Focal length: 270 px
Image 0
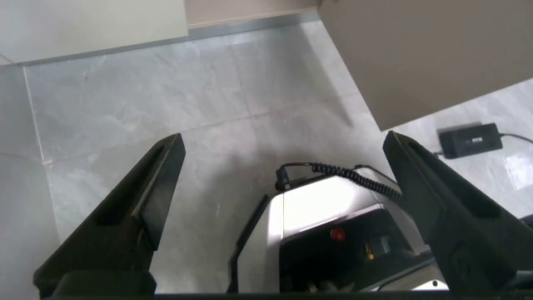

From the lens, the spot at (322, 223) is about 54.5 cm away.
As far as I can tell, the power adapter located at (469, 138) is 87.2 cm from the camera.
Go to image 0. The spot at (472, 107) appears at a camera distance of 94.2 cm.
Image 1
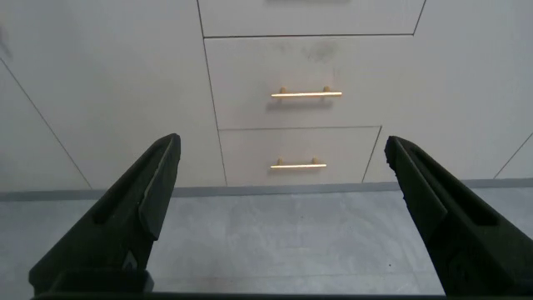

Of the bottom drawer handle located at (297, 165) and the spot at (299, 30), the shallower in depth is the spot at (299, 30).
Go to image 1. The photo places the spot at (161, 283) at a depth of 67.1 cm.
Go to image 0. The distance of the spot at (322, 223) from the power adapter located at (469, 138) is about 66.3 cm.
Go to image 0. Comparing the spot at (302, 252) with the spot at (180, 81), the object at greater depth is the spot at (180, 81).
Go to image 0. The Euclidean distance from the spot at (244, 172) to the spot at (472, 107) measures 82.9 cm.
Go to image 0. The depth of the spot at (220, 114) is 77.1 cm.
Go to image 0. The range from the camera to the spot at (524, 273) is 7.0 cm.
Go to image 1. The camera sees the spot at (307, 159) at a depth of 76.3 cm.
